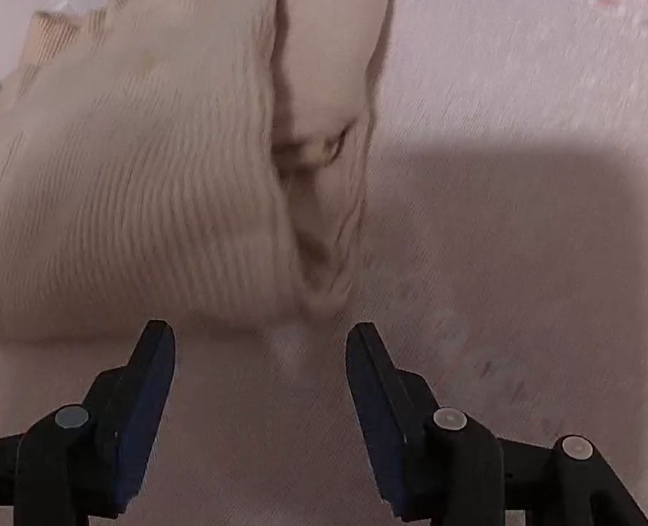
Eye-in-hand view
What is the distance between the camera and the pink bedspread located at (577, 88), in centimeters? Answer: 14.8 cm.
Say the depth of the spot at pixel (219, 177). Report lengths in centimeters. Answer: 13.7 cm.
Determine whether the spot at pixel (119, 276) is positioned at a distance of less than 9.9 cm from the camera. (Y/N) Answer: N.
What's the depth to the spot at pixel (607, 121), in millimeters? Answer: 139 mm.
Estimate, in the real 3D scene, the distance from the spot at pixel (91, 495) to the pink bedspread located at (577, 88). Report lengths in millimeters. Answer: 196 mm.
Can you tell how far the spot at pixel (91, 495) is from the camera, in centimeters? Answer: 6.0 cm.
